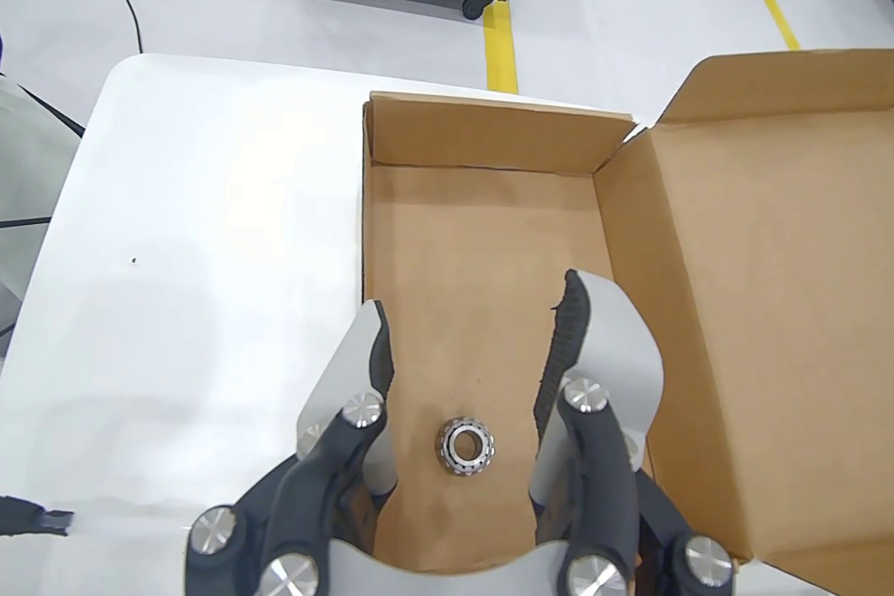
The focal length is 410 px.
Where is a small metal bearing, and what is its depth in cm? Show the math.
Position in the image: (465, 445)
Edges: (461, 417), (468, 475)
Apparent size = √((468 − 461)² + (475 − 417)²) = 58 px
Actual size ≈ 3.6 cm
Distance from the camera = focal length × actual size ÷ apparent size = 410 × 3.6 ÷ 58 = 25.4 cm
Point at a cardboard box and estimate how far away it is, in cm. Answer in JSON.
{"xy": [811, 232], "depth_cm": 27.1}
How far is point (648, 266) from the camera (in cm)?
30.2
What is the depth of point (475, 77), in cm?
119.8
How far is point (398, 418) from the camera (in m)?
0.276
